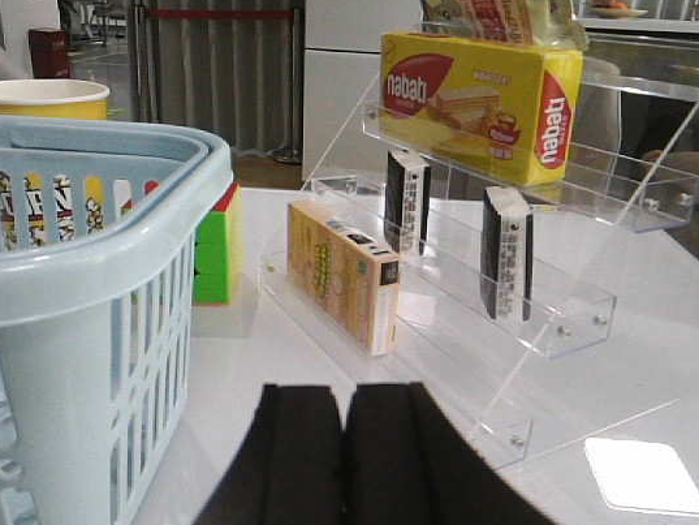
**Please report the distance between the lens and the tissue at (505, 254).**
That's 39.6 cm.

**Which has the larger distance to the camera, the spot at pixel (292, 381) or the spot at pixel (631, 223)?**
The spot at pixel (292, 381) is the more distant one.

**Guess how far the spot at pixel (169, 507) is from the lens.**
35.5 cm from the camera.

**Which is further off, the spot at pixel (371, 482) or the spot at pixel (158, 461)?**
That's the spot at pixel (158, 461).

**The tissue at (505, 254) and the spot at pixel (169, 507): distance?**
Approximately 24.4 cm.

